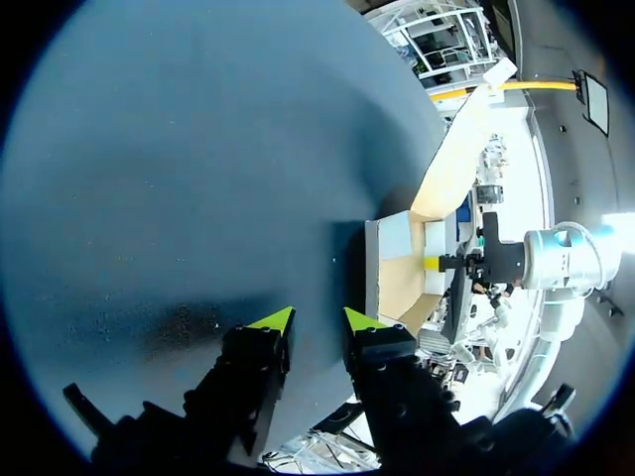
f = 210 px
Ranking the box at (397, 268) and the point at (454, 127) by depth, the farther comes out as the box at (397, 268).
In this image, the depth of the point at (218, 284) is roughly 10 centimetres.
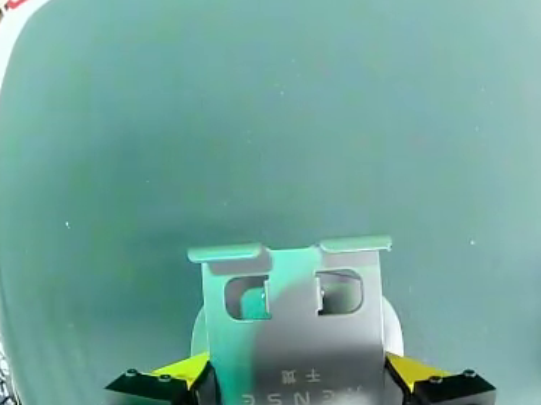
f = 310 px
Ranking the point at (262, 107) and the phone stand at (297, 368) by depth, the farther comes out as the point at (262, 107).
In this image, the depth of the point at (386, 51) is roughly 18 centimetres.
